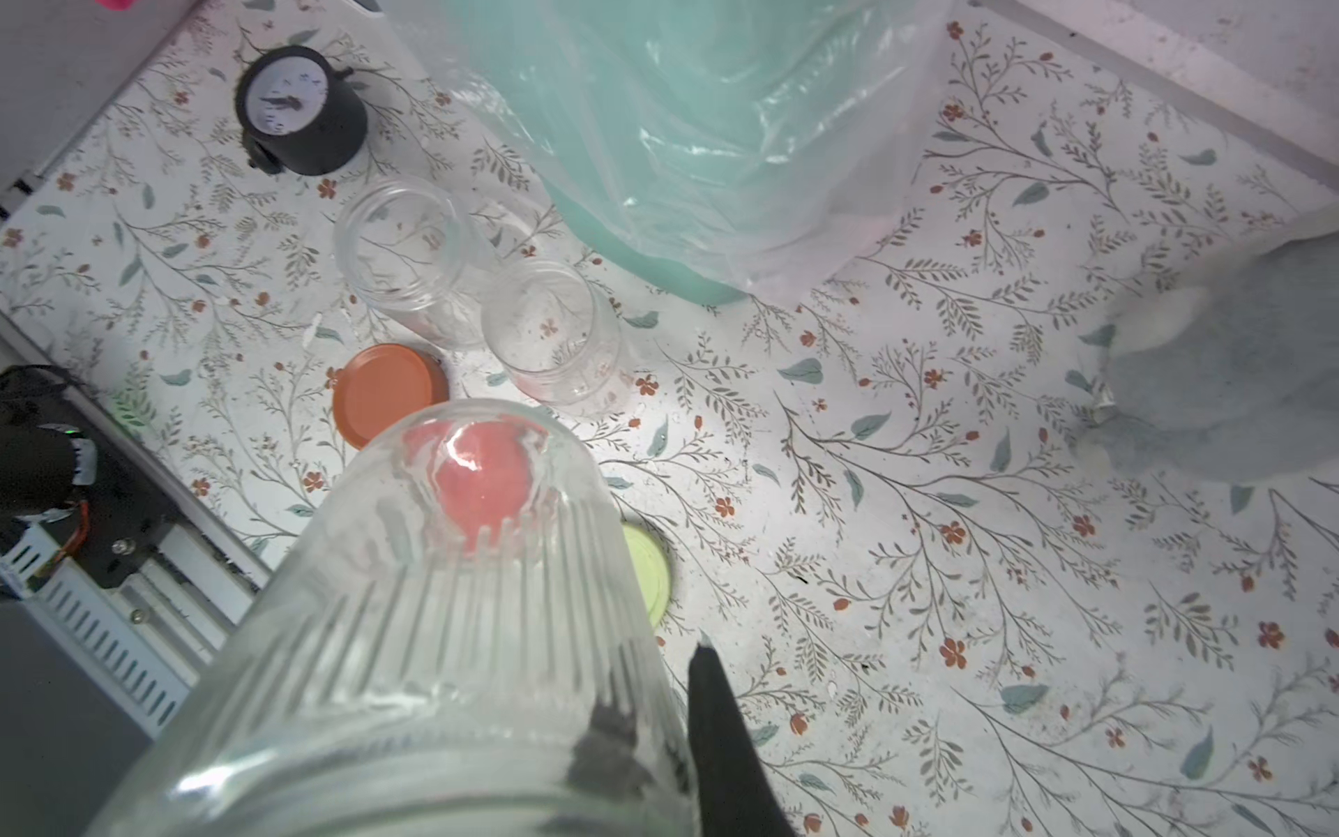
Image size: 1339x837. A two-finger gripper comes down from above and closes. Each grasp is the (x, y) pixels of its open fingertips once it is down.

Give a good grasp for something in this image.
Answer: [[496, 387], [610, 285]]

